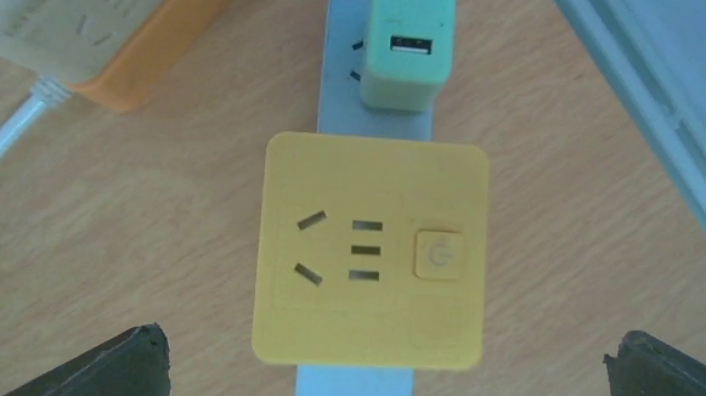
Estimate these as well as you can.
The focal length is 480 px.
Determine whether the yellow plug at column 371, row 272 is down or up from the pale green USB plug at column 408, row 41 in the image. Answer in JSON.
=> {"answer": "down"}
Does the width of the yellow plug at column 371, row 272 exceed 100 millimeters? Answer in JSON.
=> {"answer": false}
